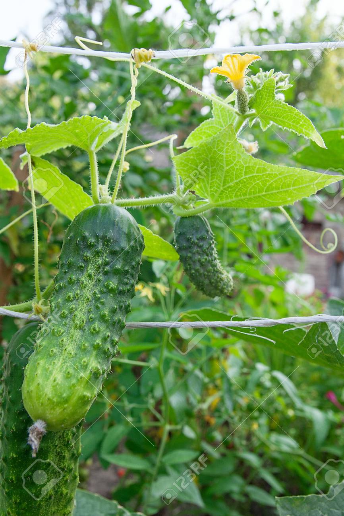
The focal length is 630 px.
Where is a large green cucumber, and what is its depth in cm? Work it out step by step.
Location: (84, 315)
Edge pixels: (50, 430), (116, 206)
Size in pixels = √((116 - 50)² + (430 - 206)²) = 234 px
True size ≈ 11.1 cm
Depth = focal length · true size / size in pixels = 630 · 11.1 / 234 = 29.9 cm
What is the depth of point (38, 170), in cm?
37.8
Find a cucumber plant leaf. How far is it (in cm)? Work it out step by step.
Location: (243, 176)
Edge pixels: (173, 160), (342, 177)
Size in pixels = √((342 - 173)² + (177 - 160)²) = 170 px
True size ≈ 9.0 cm
Depth = focal length · true size / size in pixels = 630 · 9.0 / 170 = 33.4 cm
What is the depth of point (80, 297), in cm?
30.2
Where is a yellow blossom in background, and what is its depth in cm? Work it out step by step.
Location: (235, 68)
Edge pixels: (220, 75), (259, 56)
Size in pixels = √((259 - 220)² + (75 - 56)²) = 43 px
True size ≈ 2.2 cm
Depth = focal length · true size / size in pixels = 630 · 2.2 / 43 = 32.2 cm
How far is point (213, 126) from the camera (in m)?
0.37
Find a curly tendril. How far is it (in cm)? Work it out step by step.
Location: (325, 248)
Edge pixels: (278, 206), (334, 249)
Size in pixels = √((334 - 278)² + (249 - 206)²) = 71 px
True size ≈ 4.3 cm
Depth = focal length · true size / size in pixels = 630 · 4.3 / 71 = 38.2 cm
